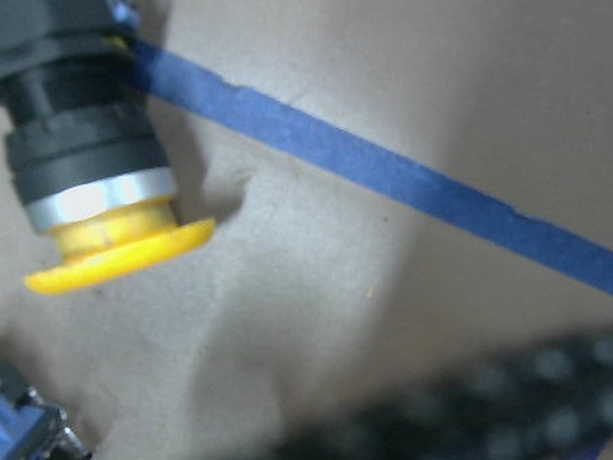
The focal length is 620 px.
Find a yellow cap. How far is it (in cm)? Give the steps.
Position in the image: (124, 241)
Endpoints: (107, 211), (126, 273)
Size in the image = sqrt((126 - 107)^2 + (273 - 211)^2) = 65 px
True size ≈ 1.2 cm
Depth = focal length * true size / size in the image = 620 * 1.2 / 65 = 11.4 cm
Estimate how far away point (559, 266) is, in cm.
15.5
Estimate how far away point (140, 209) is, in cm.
12.0
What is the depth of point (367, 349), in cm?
16.0
